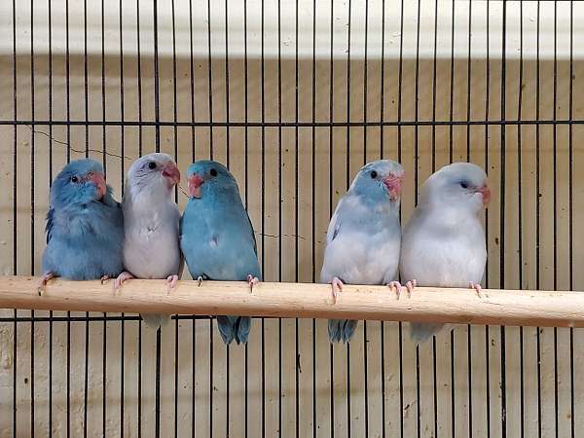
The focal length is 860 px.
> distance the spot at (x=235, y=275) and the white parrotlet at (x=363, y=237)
85 millimeters
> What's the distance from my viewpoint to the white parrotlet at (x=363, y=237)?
535 millimeters
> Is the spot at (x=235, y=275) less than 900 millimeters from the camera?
yep
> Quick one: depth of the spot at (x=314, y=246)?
690 millimeters
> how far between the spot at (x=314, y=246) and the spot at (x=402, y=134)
116 millimeters
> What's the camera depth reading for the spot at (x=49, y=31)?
673 millimeters
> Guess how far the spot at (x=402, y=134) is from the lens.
701 millimeters
